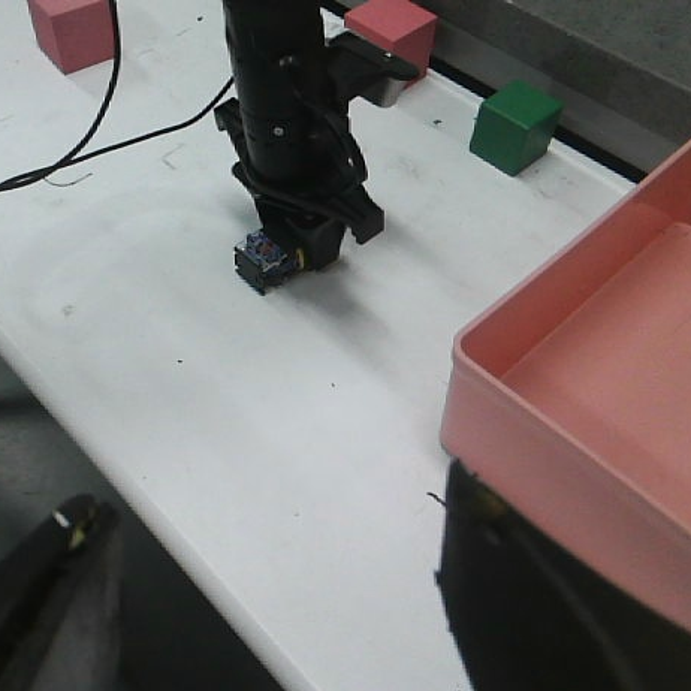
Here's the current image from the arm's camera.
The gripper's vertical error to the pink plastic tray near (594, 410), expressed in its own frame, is 13.9 cm down.
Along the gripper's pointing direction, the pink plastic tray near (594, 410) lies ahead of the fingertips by 33.6 cm.
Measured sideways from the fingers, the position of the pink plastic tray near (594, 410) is 20.8 cm to the right.
